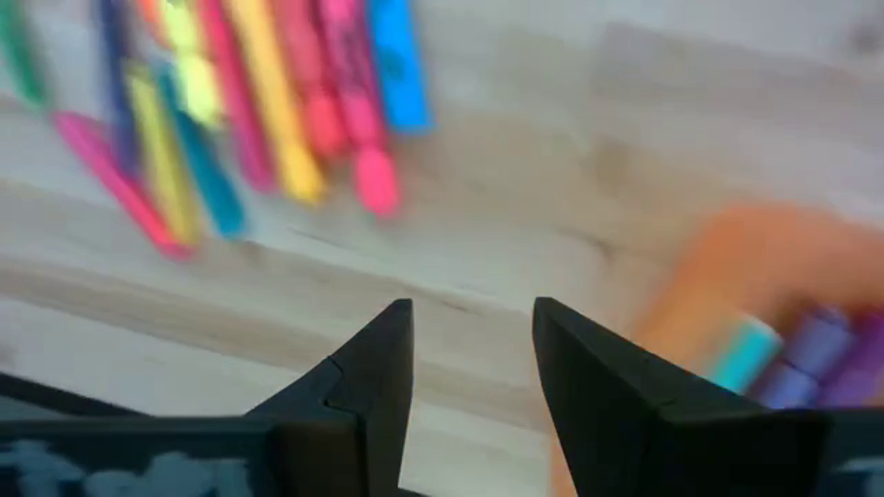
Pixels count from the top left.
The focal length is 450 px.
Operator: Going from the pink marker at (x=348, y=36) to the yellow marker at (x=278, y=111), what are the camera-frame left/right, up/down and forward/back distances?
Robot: left 1.3 inches, down 1.0 inches, forward 0.6 inches
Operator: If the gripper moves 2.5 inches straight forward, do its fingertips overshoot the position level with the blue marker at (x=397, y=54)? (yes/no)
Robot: no
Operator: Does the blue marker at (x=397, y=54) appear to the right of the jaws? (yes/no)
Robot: no
